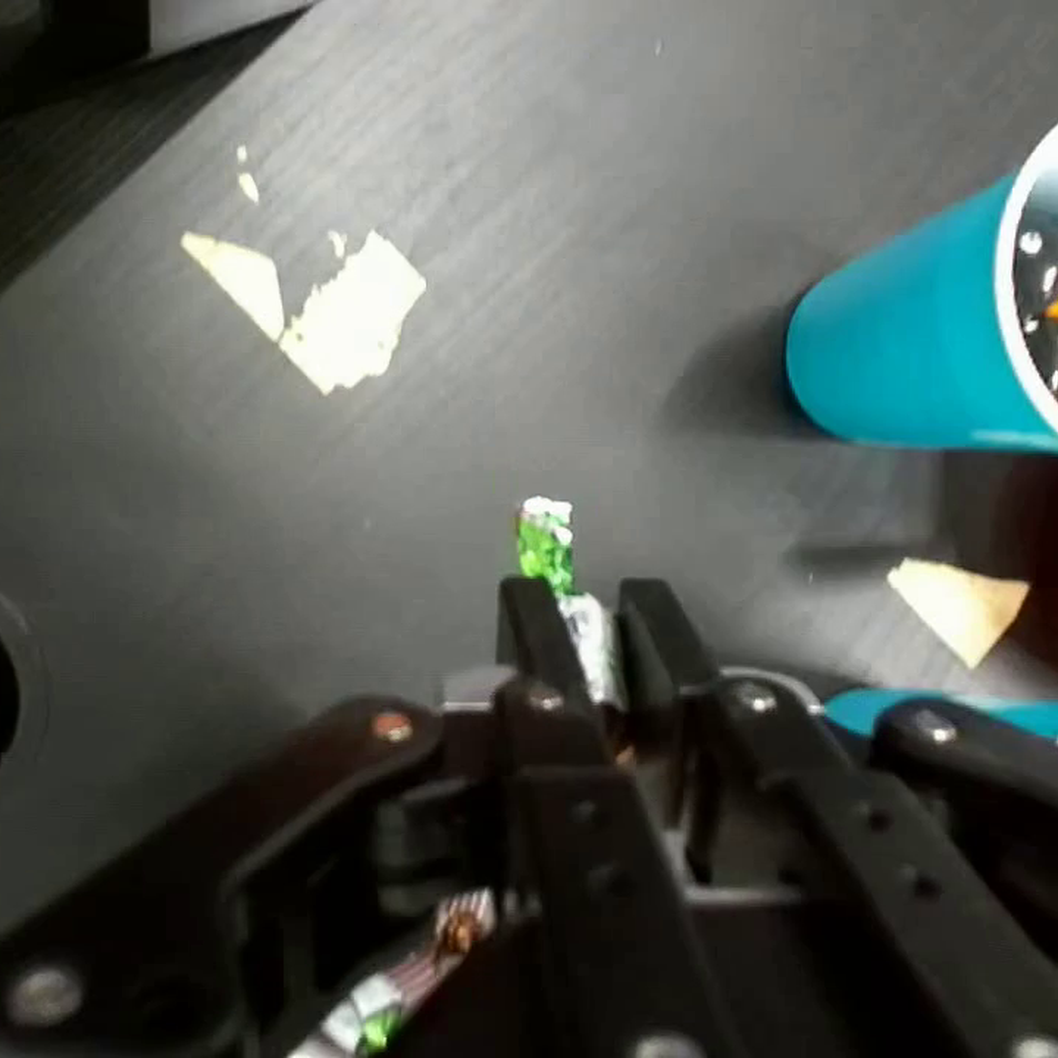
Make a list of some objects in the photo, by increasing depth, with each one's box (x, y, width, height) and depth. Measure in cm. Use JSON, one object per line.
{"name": "white sticker", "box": [182, 232, 103, 109], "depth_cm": 33.1}
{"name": "white sticker", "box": [278, 231, 150, 163], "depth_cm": 33.8}
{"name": "white sticker", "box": [886, 558, 144, 111], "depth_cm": 38.9}

